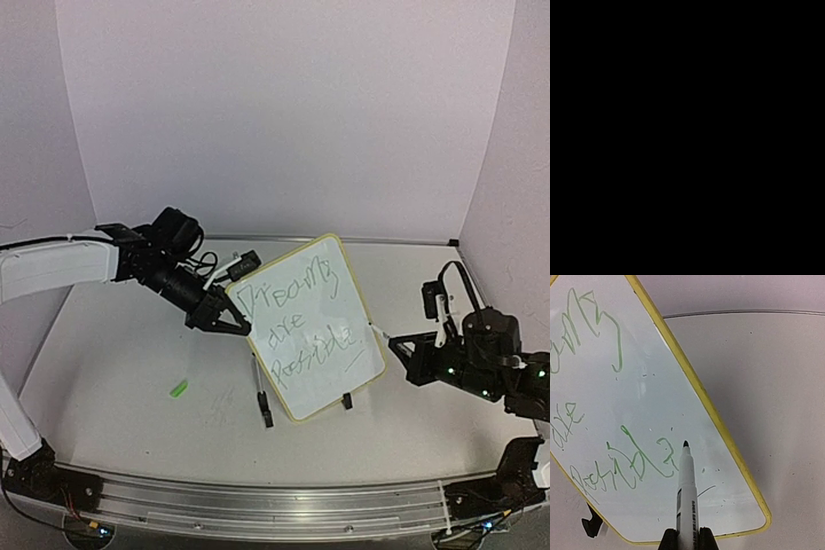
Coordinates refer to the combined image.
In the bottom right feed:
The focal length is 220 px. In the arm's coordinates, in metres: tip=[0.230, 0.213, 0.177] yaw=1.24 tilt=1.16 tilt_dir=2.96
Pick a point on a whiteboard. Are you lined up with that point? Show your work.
Whiteboard: at (649, 371)
Spot straight below the gripper: (694, 536)
Gap right in the image ~ -0.028 m
Gap up in the image ~ 0.111 m
Image right, in the arm's axes = (cos(yaw), sin(yaw)) = (cos(1.24), sin(1.24)) = (0.325, 0.946)
Image up, in the arm's axes = (-sin(yaw), cos(yaw)) = (-0.946, 0.325)
Move = gap right * image right + gap up * image up = -0.028 * (0.325, 0.946) + 0.111 * (-0.946, 0.325) = (-0.114, 0.010) m
Goal = tip + move = (0.230, 0.213) + (-0.114, 0.010) = (0.116, 0.223) m
Distance to move = sqrt((-0.114)**2 + 0.010**2) = 0.114 m
Lined up (within 0.02 m)? 0.114 >= 0.02, so no
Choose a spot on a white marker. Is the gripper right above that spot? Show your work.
White marker: at (686, 491)
Spot straight below the gripper: (694, 536)
Gap right in the image ~ -0.002 m
Gap up in the image ~ 0.021 m
Image right, in the arm's axes = (cos(yaw), sin(yaw)) = (cos(1.24), sin(1.24)) = (0.325, 0.946)
Image up, in the arm's axes = (-sin(yaw), cos(yaw)) = (-0.946, 0.325)
Move = gap right * image right + gap up * image up = -0.002 * (0.325, 0.946) + 0.021 * (-0.946, 0.325) = (-0.021, 0.005) m
Goal = tip + move = (0.230, 0.213) + (-0.021, 0.005) = (0.209, 0.218) m
Distance to move = sqrt((-0.021)**2 + 0.005**2) = 0.022 m
Lined up (within 0.02 m)? 0.022 >= 0.02, so no
